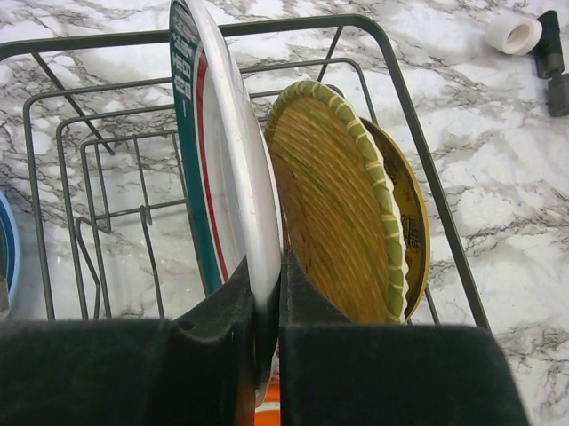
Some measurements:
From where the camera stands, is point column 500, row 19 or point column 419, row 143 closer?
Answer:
point column 419, row 143
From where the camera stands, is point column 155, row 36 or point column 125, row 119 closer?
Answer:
point column 155, row 36
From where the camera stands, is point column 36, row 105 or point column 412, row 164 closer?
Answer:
point column 36, row 105
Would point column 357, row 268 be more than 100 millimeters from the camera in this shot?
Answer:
Yes
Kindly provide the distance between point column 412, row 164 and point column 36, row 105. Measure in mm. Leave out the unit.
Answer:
350
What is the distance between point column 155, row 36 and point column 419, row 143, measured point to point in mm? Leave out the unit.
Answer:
179
